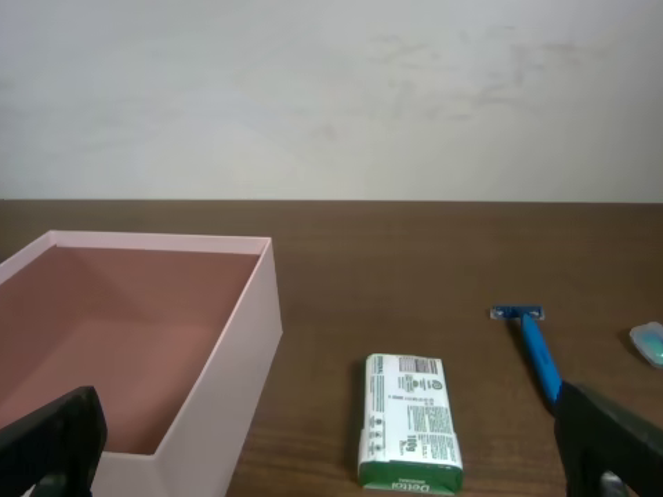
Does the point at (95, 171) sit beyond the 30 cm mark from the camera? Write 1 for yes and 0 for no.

1

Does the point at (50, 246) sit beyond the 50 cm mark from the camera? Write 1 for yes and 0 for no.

0

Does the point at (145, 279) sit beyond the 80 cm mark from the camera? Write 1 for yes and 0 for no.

0

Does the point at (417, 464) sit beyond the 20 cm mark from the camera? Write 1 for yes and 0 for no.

1

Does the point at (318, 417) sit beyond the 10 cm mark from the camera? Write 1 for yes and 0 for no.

1

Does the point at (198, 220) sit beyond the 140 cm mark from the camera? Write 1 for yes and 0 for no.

0

